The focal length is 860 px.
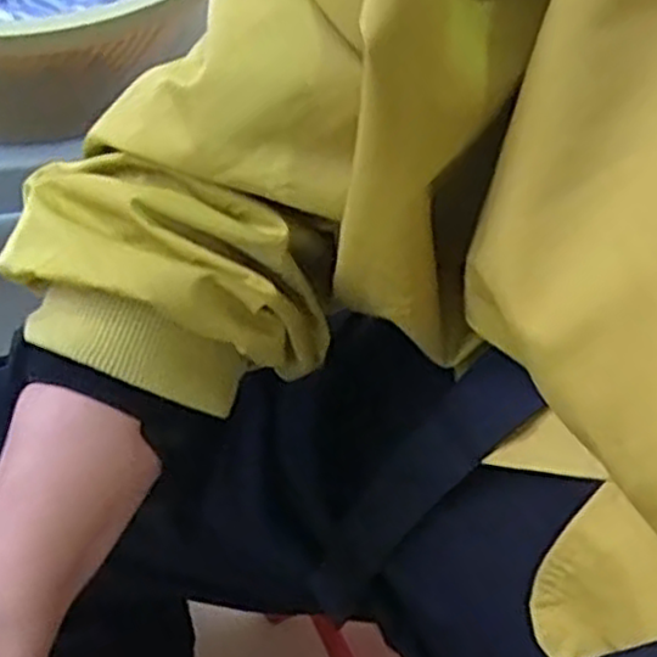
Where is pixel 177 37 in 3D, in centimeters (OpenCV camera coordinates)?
(-10.2, -19.2, 57.4)

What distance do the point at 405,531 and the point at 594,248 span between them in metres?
0.187

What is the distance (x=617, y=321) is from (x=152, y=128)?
15.8cm

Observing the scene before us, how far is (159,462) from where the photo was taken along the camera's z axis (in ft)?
1.047

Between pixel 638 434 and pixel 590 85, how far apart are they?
0.092 meters

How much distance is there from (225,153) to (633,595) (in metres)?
0.205

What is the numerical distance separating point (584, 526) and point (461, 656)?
100 mm

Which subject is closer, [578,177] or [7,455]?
[578,177]

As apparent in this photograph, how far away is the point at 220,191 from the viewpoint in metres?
0.296

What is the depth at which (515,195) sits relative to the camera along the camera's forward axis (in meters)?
0.256

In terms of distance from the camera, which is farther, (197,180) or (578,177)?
(197,180)

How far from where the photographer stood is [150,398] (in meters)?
0.301

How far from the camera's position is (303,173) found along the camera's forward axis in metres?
0.289

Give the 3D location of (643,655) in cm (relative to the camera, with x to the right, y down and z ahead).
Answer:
(10.6, 11.4, 31.5)

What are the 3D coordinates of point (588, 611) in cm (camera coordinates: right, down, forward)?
(9.2, 10.4, 32.8)

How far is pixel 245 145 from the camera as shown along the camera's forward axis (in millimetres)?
283

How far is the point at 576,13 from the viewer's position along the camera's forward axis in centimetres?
22.4

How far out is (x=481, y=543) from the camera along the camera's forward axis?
0.357 m

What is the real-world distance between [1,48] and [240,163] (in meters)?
0.253

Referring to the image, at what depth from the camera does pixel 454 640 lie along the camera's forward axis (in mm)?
383
